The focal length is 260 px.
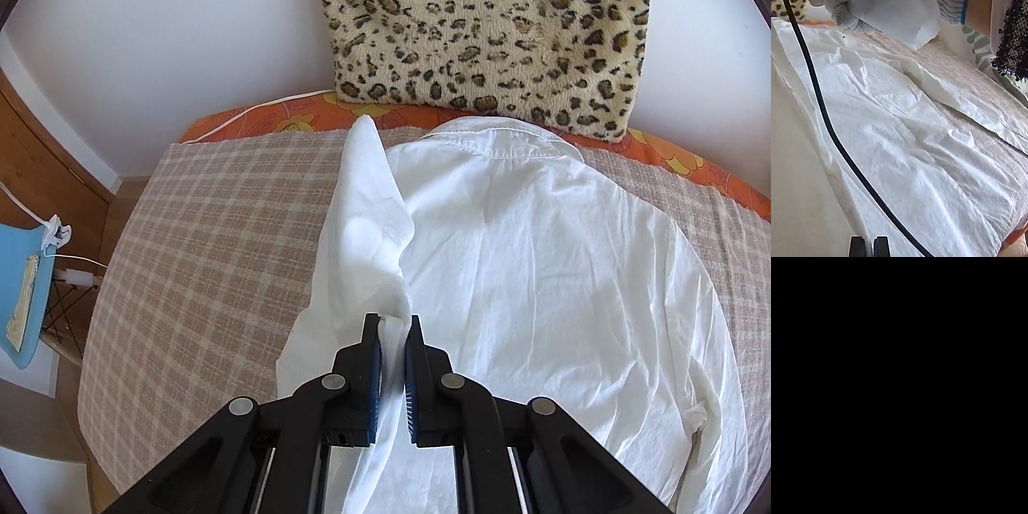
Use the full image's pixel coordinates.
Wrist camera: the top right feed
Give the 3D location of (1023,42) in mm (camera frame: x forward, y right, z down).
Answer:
(155, 82, -59)

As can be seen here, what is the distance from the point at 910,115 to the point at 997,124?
0.704 ft

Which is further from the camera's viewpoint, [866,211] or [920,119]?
[920,119]

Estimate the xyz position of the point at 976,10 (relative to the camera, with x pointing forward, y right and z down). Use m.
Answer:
(0.174, 0.057, -0.088)

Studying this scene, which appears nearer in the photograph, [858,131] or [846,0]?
[846,0]

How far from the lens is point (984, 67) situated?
84.9 cm

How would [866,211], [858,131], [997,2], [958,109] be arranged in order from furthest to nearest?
[958,109], [858,131], [866,211], [997,2]

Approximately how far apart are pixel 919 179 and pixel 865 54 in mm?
286

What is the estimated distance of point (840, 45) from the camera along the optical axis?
490mm

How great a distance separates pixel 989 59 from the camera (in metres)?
0.83

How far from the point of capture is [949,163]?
301 millimetres

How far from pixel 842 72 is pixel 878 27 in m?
0.19

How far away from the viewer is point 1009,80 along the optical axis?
79.5 centimetres

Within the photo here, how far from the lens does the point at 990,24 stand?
0.562 feet

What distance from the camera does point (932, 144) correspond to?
1.038 feet

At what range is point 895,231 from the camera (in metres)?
0.20

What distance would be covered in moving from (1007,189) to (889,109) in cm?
18.9
